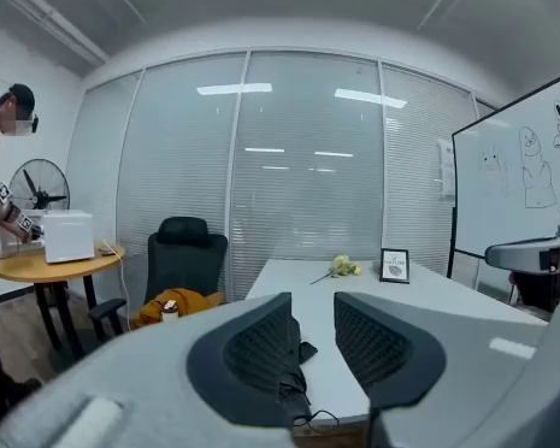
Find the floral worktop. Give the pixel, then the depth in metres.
Can't see any floral worktop
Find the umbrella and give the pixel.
[296, 358]
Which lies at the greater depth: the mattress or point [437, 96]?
Not in this picture
